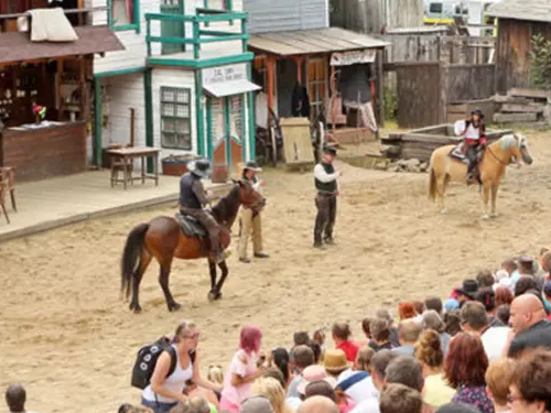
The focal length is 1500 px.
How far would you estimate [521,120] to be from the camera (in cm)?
3617

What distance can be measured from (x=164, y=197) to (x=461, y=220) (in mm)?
5606

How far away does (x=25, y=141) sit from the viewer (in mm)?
28818

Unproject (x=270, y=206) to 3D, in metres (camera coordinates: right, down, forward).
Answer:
(-0.08, 0.00, 27.34)

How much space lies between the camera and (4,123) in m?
29.4

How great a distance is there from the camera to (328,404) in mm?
6772

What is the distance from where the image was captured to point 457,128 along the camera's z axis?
27.5 metres

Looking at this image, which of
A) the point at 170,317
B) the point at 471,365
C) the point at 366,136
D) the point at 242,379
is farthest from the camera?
the point at 366,136

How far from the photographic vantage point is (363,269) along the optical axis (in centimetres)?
2199

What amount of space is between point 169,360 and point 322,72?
21.4m

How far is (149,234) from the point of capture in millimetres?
20163

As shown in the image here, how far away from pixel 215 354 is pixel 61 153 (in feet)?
40.8

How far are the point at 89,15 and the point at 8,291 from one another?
30.8 feet

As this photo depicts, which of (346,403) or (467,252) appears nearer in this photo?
(346,403)

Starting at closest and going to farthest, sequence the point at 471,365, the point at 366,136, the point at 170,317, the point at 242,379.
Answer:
the point at 471,365, the point at 242,379, the point at 170,317, the point at 366,136

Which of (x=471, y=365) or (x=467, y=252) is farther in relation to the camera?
(x=467, y=252)

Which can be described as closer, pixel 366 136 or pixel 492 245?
pixel 492 245

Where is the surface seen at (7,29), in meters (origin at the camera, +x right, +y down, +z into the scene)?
(-4.99, -3.32, 28.39)

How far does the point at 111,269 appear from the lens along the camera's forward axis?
74.5ft

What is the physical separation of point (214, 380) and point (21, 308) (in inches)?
294

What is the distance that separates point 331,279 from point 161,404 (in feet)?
28.5

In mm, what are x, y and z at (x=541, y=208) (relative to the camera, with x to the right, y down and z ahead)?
(4727, 47, 26364)

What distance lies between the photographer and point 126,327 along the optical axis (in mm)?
19595
